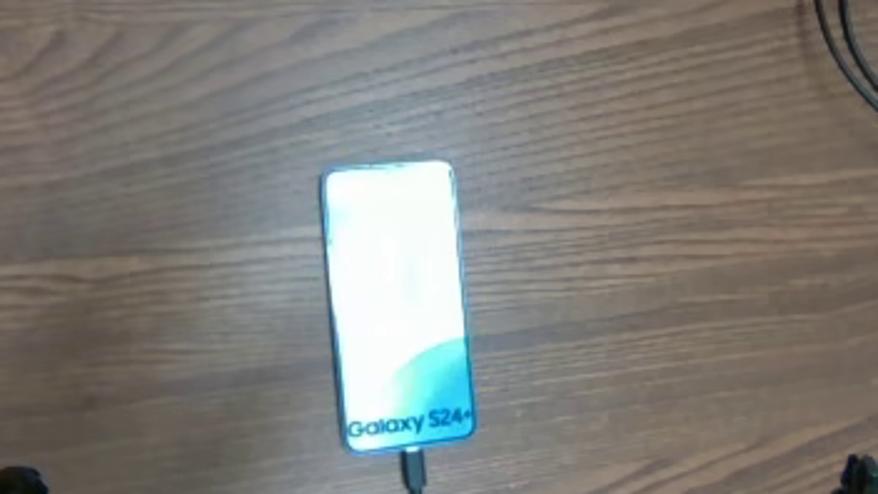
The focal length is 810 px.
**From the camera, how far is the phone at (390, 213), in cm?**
The camera's distance to the phone at (390, 213) comes out to 45.6 centimetres.

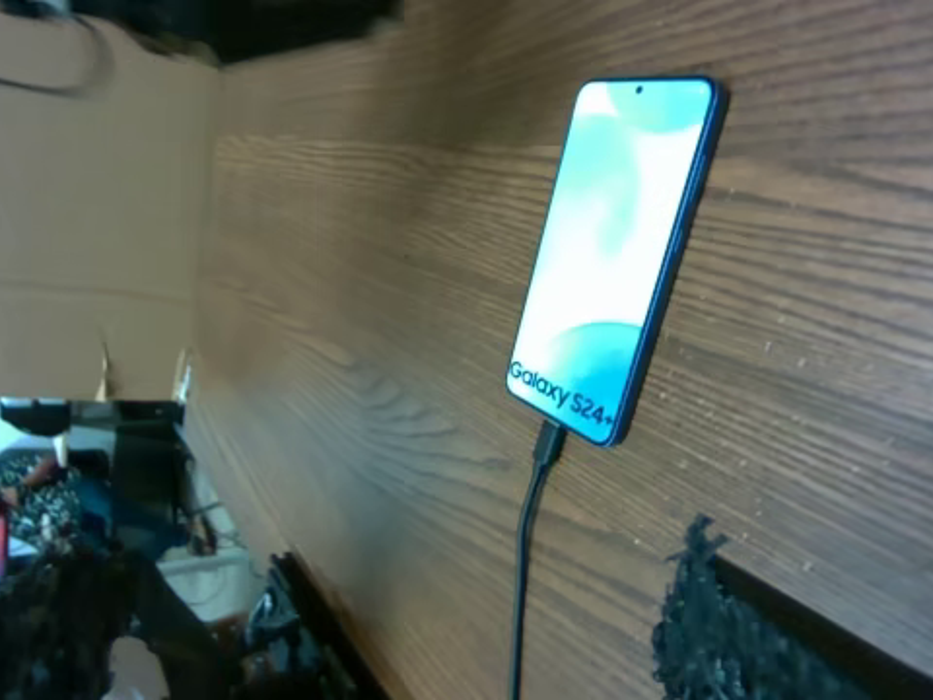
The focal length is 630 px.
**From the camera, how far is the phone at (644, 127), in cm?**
The camera's distance to the phone at (644, 127) comes out to 26.5 centimetres.

